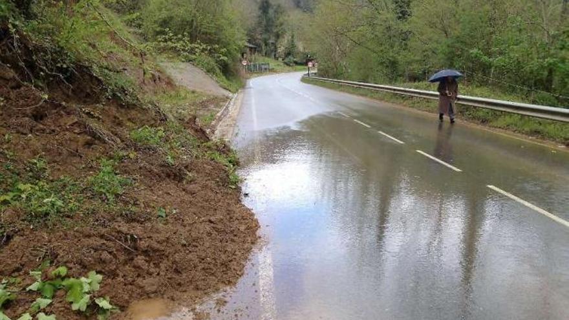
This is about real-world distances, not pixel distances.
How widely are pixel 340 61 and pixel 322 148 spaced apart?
4774cm

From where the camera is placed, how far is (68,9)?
8891mm

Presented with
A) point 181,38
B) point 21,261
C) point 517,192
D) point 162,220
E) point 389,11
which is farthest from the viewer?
point 389,11

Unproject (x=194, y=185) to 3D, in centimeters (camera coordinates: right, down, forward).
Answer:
(-141, 41, 733)

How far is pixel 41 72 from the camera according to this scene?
775 cm

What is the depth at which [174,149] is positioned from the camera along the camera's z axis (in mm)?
8812

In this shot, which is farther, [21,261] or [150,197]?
[150,197]

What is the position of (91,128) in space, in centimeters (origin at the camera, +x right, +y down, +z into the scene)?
(-304, -50, 736)

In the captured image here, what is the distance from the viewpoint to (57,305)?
12.7 feet

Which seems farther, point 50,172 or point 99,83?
point 99,83

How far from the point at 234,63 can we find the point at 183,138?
47725 mm

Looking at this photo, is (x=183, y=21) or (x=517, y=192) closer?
(x=517, y=192)

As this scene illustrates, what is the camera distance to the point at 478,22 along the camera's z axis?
79.4ft

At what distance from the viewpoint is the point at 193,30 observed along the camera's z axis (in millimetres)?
42812

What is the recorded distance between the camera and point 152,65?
11148mm

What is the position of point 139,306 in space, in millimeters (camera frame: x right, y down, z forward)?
(-1315, 1324, 4234)

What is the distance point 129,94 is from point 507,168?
802cm

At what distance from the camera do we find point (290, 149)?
11945 mm

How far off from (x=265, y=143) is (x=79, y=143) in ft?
21.5

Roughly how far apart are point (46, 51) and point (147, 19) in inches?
986

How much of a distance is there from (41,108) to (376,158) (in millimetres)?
6841

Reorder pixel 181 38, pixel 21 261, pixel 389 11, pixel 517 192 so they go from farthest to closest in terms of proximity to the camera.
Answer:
pixel 389 11 > pixel 181 38 > pixel 517 192 > pixel 21 261

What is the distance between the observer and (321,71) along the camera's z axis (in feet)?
212
